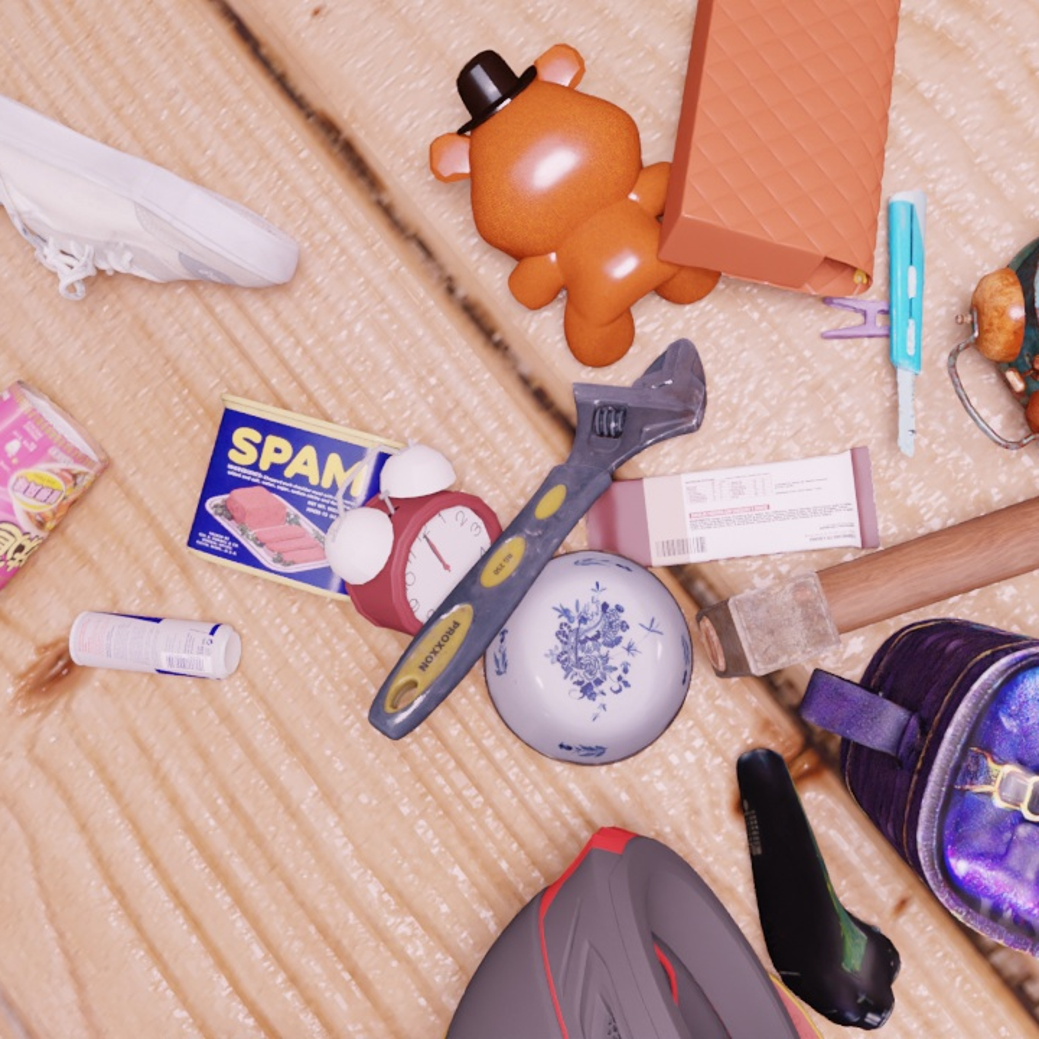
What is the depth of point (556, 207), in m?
0.666
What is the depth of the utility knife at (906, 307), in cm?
70.5
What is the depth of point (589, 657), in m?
0.700
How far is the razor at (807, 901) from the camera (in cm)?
69.9
